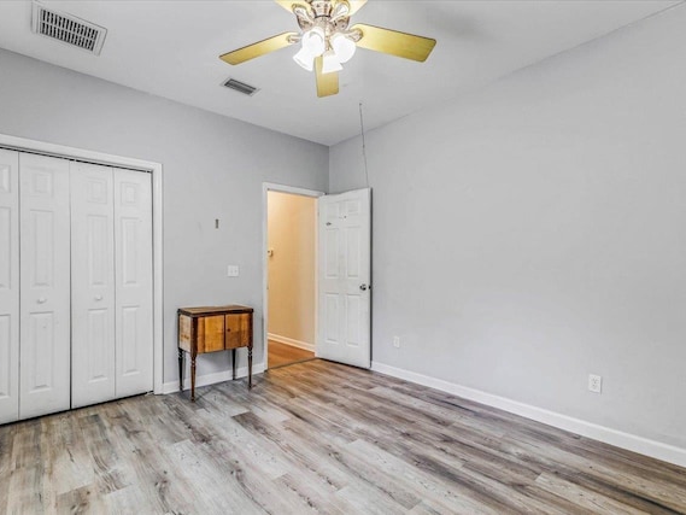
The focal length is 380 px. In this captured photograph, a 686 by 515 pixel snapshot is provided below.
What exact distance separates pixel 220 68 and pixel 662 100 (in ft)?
10.1

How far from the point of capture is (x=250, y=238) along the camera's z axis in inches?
160

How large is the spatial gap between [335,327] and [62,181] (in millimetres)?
3071

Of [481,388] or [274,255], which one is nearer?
[481,388]

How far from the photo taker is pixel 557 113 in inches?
114

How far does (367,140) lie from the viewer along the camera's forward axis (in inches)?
173

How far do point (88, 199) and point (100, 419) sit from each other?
5.79 ft

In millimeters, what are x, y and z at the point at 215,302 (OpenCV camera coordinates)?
(-1310, 455, 3797)

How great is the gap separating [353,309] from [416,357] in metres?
0.91

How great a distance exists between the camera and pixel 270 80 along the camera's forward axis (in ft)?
10.4

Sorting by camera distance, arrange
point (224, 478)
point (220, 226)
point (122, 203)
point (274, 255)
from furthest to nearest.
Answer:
point (274, 255)
point (220, 226)
point (122, 203)
point (224, 478)

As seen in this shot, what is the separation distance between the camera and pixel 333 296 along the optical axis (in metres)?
4.61

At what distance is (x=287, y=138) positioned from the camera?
443cm

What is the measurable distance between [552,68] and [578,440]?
2.70 meters

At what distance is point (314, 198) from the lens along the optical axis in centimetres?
487

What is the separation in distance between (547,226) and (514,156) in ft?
2.12

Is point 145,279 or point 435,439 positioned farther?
point 145,279

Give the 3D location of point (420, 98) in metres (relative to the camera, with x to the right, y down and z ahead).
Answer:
(0.72, -1.49, 3.56)

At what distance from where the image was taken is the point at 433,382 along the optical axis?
3685 millimetres

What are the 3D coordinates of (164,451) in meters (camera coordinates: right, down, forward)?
(-1.15, 1.25, 2.38)

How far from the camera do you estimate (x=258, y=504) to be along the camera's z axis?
6.19 ft

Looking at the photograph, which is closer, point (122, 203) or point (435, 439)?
point (435, 439)

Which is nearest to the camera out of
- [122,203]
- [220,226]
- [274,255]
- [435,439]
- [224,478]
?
[224,478]
